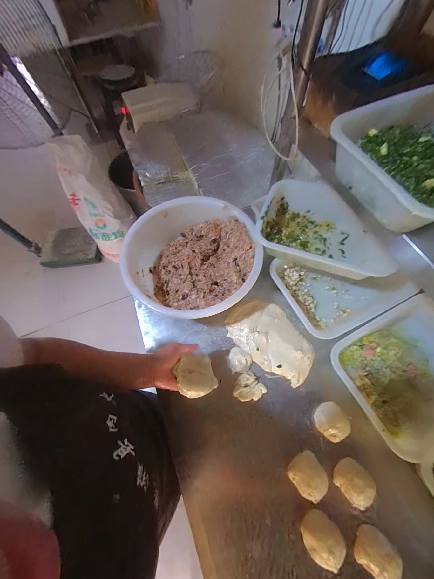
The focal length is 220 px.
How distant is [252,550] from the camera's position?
436mm

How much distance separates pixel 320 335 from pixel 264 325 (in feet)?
0.448

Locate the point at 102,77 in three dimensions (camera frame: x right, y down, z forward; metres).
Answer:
(-0.826, -1.527, 1.591)

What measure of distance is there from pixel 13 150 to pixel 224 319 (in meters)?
1.841

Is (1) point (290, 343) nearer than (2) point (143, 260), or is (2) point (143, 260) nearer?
(1) point (290, 343)

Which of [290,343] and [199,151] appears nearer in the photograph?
[290,343]

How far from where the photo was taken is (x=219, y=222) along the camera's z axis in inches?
27.45

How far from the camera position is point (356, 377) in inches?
19.82

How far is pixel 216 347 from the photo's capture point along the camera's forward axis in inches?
23.83

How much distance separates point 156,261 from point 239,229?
0.287 metres

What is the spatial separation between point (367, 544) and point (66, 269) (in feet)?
7.560

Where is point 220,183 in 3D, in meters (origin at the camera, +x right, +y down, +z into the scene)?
(0.018, -0.485, 1.013)

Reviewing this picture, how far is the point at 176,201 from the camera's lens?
70.9cm

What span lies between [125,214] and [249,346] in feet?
4.034

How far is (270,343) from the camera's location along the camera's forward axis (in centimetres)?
56.9

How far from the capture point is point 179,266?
2.179 ft

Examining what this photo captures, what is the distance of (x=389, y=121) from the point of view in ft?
1.328

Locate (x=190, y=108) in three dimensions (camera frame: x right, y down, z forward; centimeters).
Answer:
(-13.7, -94.5, 115.1)

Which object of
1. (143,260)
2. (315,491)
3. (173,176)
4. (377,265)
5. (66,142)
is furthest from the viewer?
(66,142)

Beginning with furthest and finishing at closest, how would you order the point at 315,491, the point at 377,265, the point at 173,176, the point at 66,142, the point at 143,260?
the point at 66,142 → the point at 173,176 → the point at 143,260 → the point at 377,265 → the point at 315,491

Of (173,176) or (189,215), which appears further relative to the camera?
(173,176)

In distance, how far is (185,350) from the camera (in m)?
0.476

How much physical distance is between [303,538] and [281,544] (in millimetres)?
49
